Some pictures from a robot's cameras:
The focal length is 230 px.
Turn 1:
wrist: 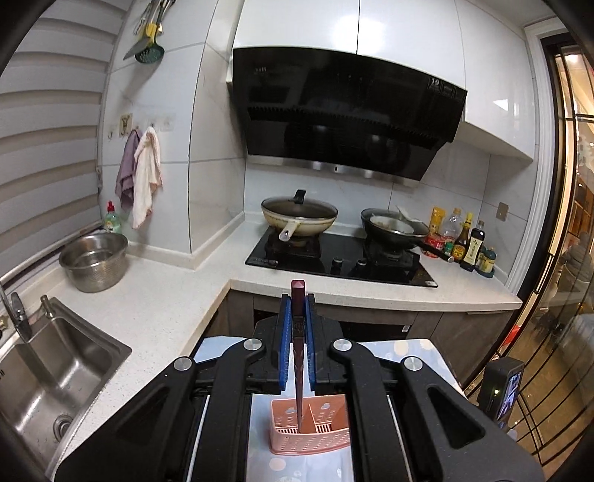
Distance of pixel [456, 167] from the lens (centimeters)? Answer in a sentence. The depth is 103.4 cm.
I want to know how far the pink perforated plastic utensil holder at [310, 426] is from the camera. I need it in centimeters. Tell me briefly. Somewhere near 27.8 cm.
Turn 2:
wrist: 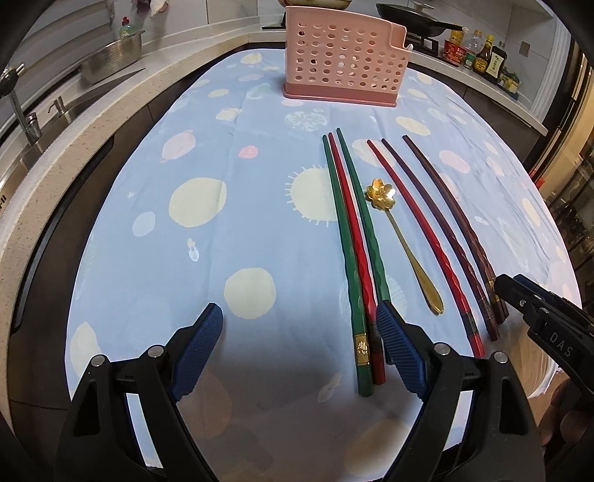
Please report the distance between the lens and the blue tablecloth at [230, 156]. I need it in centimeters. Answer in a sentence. I'd estimate 20.5 cm.
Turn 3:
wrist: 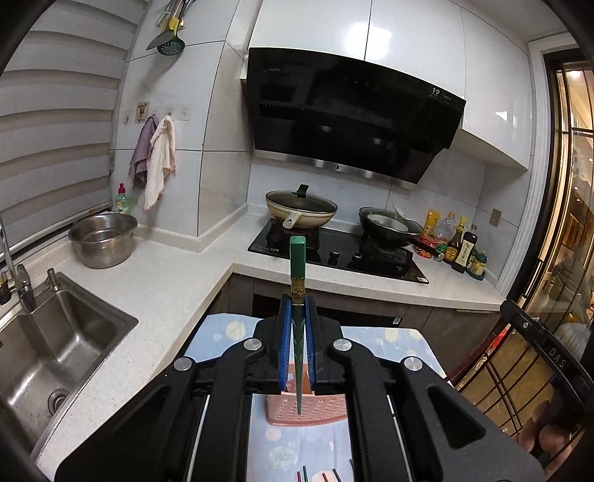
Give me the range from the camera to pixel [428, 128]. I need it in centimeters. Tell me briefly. 74.0 cm, roughly.
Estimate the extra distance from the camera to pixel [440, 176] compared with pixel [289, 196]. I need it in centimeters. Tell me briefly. 15.1 cm farther.
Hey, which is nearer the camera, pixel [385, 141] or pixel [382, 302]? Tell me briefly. Should be pixel [382, 302].
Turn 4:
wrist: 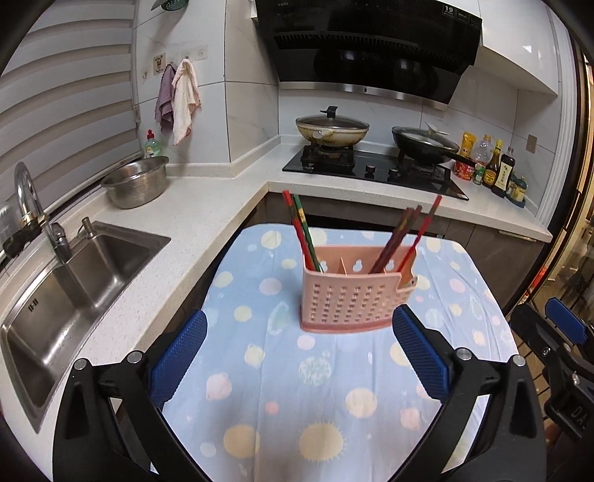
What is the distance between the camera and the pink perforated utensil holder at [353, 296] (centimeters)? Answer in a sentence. I'd say 31.6 cm.
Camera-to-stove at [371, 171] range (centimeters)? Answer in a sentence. I'd estimate 80.1 cm.
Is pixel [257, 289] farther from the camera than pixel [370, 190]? No.
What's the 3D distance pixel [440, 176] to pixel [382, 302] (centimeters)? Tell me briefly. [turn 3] Looks like 87.9 cm.
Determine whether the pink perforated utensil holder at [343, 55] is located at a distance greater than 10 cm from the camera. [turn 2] Yes.
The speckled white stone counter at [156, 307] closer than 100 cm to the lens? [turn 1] Yes.
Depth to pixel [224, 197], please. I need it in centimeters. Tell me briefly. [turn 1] Around 92.5 cm.
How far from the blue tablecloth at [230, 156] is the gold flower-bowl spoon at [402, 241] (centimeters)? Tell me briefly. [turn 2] Roughly 17.3 cm.
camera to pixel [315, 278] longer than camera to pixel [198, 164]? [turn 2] No.
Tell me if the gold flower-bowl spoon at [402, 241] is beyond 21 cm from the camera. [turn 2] No.
